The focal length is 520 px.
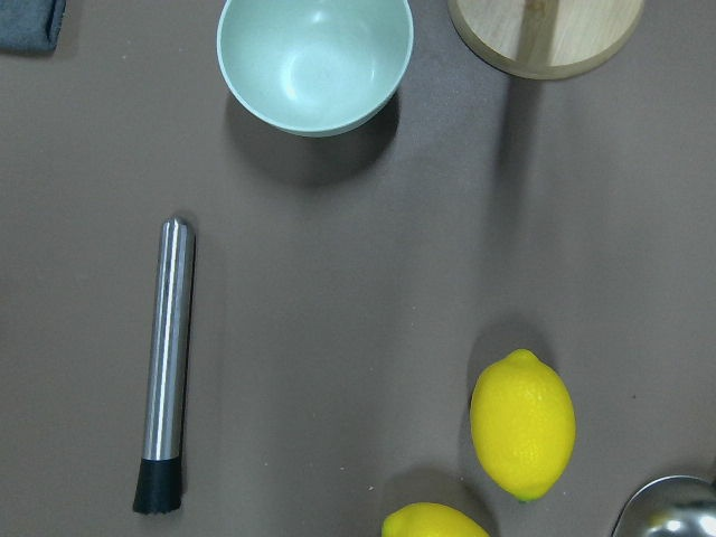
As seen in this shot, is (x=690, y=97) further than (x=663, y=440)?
Yes

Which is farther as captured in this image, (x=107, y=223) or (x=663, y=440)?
(x=107, y=223)

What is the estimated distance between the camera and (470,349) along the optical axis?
1.224 ft

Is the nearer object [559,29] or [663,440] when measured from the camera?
[663,440]

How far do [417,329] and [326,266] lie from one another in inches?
3.23

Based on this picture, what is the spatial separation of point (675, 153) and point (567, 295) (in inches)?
5.22

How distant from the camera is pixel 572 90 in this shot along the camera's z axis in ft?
1.279

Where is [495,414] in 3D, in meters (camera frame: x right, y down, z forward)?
(0.083, 0.090, 0.315)

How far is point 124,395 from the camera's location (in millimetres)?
386

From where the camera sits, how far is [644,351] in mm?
365

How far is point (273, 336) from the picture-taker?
1.258 feet

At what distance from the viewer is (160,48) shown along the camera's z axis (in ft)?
1.366

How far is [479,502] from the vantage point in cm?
36.1

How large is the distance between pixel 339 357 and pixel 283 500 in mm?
109

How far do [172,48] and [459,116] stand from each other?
0.235 metres

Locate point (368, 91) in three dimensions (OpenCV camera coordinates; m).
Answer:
(0.007, -0.133, 0.390)

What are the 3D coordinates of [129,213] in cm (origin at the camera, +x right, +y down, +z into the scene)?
(-17.9, -4.2, 40.2)

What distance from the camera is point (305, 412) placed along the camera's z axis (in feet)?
1.233

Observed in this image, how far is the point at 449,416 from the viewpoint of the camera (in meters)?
0.369

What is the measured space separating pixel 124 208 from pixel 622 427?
401 mm

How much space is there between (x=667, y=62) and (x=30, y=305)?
1.705 ft
